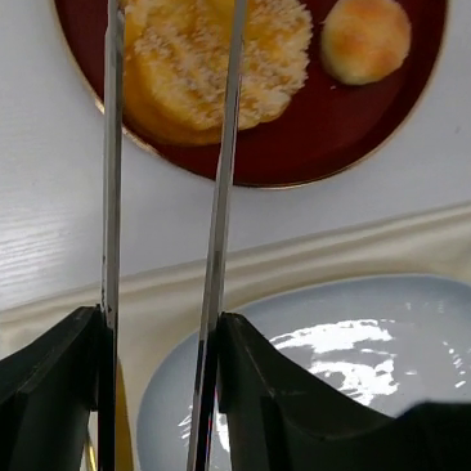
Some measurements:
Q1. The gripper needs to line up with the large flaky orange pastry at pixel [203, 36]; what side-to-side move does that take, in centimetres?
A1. Probably 2.1 cm right.

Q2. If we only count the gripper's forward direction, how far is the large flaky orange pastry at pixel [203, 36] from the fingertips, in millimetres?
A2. 237 mm ahead.

